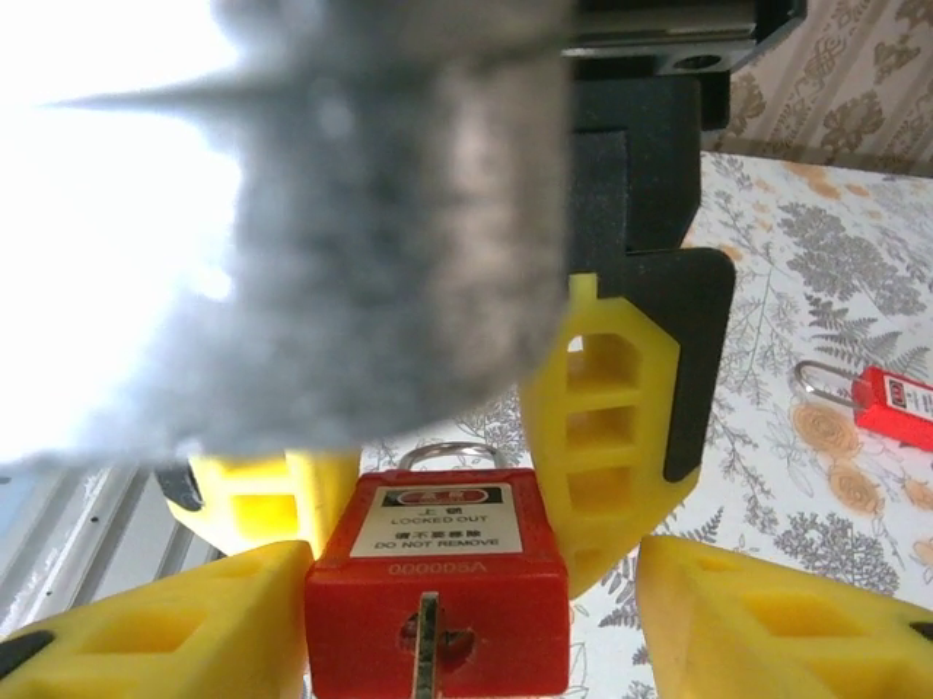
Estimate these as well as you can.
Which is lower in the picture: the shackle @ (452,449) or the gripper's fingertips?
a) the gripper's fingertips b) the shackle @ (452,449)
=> a
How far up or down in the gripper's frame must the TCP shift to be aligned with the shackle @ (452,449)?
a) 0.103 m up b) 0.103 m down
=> b
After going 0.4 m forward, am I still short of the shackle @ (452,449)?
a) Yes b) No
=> b
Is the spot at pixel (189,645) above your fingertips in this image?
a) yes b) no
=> b
